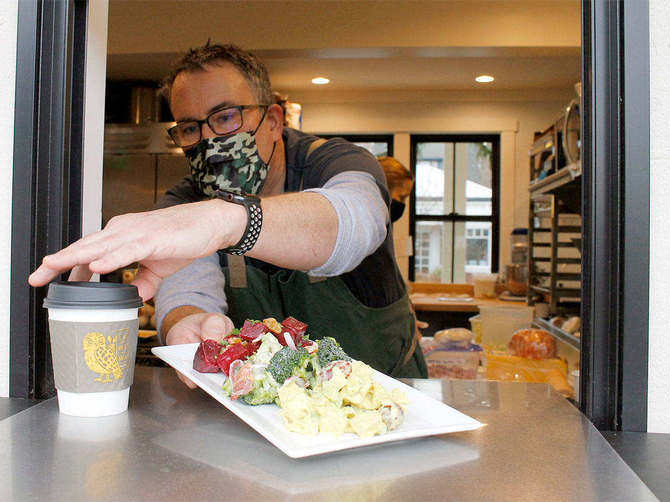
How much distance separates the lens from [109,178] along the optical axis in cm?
417

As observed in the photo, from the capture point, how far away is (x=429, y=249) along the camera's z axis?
5603 mm

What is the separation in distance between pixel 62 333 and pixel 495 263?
203 inches

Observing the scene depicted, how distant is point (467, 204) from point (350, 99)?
1.57 metres

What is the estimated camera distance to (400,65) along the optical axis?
172 inches

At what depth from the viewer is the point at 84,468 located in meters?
0.57

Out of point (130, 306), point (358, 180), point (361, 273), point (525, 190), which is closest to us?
point (130, 306)

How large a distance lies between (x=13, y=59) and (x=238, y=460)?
2.33ft

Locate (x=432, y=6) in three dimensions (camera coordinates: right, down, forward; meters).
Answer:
(0.52, -1.31, 2.95)

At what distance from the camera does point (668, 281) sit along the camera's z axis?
751mm

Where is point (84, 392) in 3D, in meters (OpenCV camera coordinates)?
(-0.33, 0.19, 0.72)

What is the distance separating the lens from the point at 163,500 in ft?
1.63

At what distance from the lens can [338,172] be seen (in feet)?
4.34

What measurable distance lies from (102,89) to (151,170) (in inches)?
131

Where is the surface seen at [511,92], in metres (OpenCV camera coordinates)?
(1.68, -1.51, 5.25)

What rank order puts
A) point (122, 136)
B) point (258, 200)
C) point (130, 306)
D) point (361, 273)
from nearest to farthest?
point (130, 306), point (258, 200), point (361, 273), point (122, 136)

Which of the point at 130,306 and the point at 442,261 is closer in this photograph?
the point at 130,306

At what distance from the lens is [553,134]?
2.92m

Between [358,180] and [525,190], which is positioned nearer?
[358,180]

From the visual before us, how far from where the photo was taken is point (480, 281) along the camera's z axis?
4940 millimetres

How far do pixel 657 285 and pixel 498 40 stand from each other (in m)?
2.62

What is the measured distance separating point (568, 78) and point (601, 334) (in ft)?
15.1
